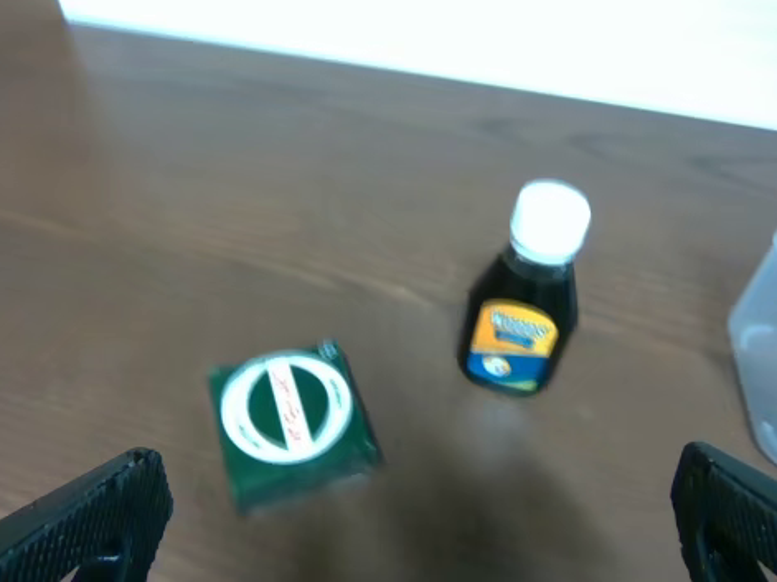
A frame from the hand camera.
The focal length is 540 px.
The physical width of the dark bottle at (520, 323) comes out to 4.7 centimeters.
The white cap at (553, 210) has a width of 3.0 centimeters.
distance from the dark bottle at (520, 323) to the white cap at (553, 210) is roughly 5.7 centimeters
